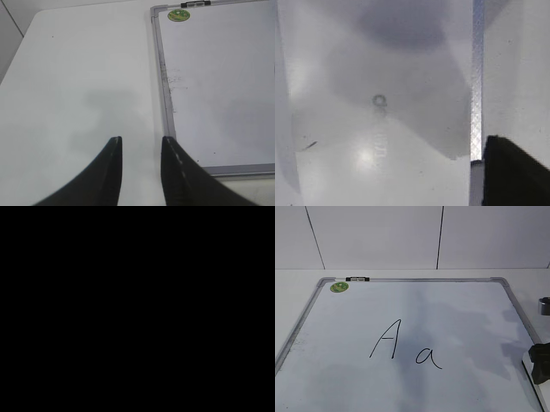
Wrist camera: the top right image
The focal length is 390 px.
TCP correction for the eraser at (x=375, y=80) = 0.1 in to the right; 0.8 in up
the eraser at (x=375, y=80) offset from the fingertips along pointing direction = 0.6 in
